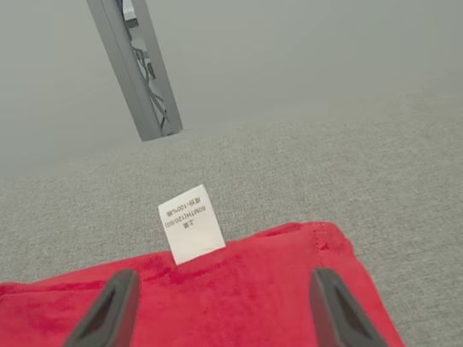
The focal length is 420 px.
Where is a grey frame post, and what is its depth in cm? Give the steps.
Location: (115, 14)
Endpoints: (95, 24), (147, 6)
Size in pixels = sqrt((147 - 95)**2 + (24 - 6)**2) = 55 px
True size ~ 7.3 cm
Depth = focal length * true size / size in pixels = 420 * 7.3 / 55 = 55.7 cm
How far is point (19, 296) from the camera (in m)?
0.217
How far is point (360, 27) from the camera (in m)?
0.579
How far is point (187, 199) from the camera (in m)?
0.206
